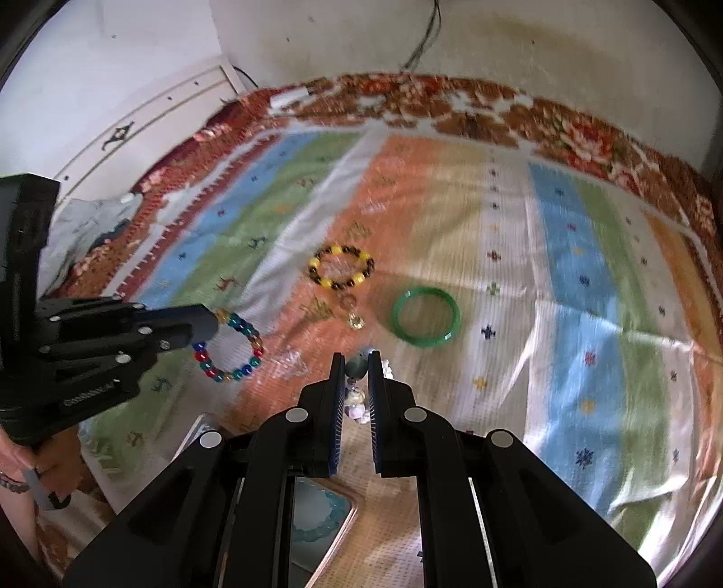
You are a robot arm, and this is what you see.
If I'm looking through this camera, how far away is the surface at (542, 250)? In cm, please.

about 32.7 centimetres

When you look at this photo, can you tell me which of the two, the surface at (306, 86) or the surface at (397, 490), is positioned farther away from the camera that took it?

the surface at (306, 86)

Camera distance of the surface at (520, 409)? In cm, please.

about 21.9 centimetres

I wonder if the surface at (211, 200) is further away from the camera than the surface at (567, 440). (yes/no)

yes

How far off is the surface at (374, 160) from whoever took this picture? In cm, please.

about 49.7 centimetres

Let me check the distance from the surface at (374, 160) to the surface at (211, 200). In cm, please.

about 34.3 centimetres

